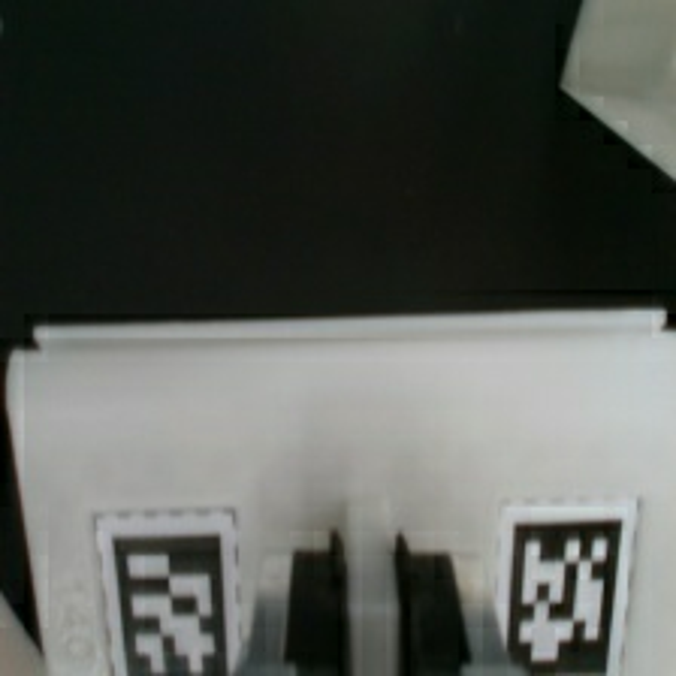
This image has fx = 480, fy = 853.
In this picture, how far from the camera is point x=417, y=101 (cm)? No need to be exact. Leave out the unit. 13
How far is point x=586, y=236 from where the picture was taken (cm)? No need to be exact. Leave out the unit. 14
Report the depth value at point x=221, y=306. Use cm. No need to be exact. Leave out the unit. 14
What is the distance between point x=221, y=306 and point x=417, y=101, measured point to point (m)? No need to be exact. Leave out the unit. 0.07
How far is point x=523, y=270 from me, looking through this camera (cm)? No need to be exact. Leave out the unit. 14
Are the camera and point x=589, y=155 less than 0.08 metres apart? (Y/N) N
